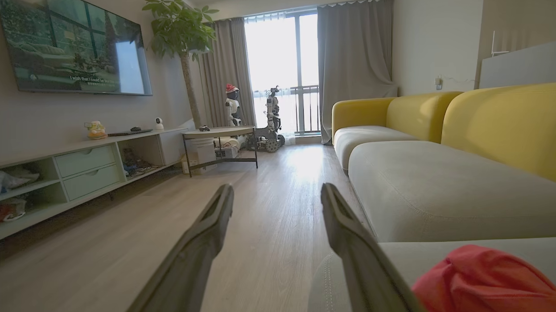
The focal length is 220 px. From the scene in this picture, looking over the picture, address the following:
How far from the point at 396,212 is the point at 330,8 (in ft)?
12.78

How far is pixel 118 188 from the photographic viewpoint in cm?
218.3

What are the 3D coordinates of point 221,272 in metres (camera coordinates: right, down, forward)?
(-0.234, 0.484, 0.917)

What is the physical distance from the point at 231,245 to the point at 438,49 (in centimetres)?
255.0

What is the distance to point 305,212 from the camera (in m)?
1.39

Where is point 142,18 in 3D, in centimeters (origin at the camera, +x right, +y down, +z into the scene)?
(-159.0, -161.7, 252.8)

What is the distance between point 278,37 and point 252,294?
4.08m

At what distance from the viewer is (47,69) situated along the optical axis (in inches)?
57.89

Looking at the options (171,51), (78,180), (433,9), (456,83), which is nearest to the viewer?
(78,180)

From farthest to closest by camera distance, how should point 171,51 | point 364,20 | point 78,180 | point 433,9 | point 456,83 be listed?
1. point 364,20
2. point 171,51
3. point 433,9
4. point 456,83
5. point 78,180

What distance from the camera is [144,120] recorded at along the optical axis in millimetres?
2447

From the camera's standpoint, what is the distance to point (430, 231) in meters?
0.57

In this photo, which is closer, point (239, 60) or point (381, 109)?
point (381, 109)

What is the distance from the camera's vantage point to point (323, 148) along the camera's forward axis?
10.963 ft

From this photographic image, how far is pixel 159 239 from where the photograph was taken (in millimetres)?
1205

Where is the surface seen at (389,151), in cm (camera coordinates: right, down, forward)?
(61.5, -2.1, 123.0)

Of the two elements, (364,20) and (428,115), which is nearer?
(428,115)

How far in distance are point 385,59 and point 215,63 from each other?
275.6 cm

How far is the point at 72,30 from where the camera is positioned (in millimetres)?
1655

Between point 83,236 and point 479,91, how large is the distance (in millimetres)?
2469

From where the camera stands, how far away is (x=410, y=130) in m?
1.96

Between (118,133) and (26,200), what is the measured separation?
0.89 meters

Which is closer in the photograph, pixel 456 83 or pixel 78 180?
pixel 78 180
